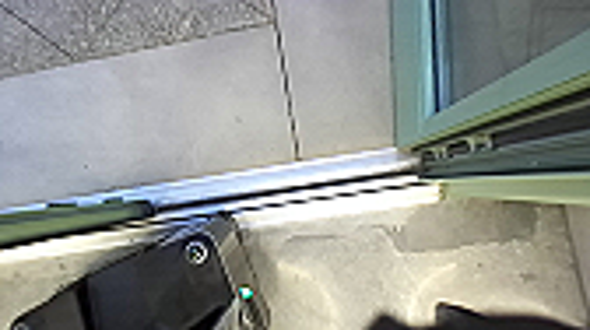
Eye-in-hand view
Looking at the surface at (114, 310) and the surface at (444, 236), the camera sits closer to the surface at (114, 310).
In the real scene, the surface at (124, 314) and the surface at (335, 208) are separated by 69.2cm, point to point.
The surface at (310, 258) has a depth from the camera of 109.3cm.
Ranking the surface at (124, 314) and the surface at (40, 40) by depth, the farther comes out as the surface at (40, 40).
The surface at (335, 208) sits 108.6cm from the camera.
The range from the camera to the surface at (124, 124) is 112.4cm.
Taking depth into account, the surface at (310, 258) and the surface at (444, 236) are 44.2cm apart.
